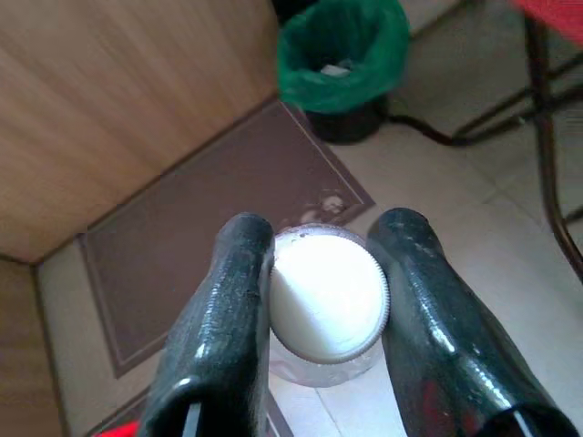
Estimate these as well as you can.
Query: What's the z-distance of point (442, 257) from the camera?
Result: roughly 3.0in
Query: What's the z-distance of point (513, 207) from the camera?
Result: roughly 32.1in
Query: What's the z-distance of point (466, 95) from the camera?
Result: roughly 37.3in
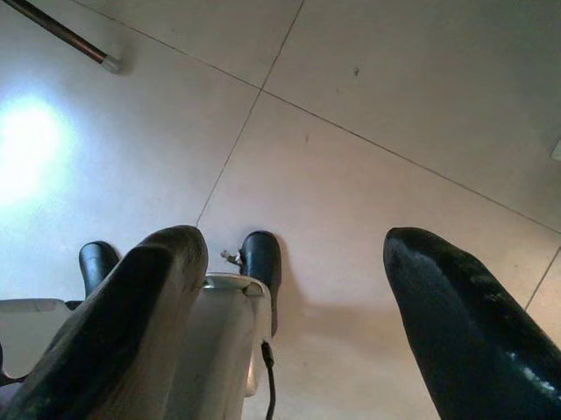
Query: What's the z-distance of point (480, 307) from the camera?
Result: roughly 2.4in
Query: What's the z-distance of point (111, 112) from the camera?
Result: roughly 25.5in
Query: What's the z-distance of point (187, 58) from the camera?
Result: roughly 25.4in
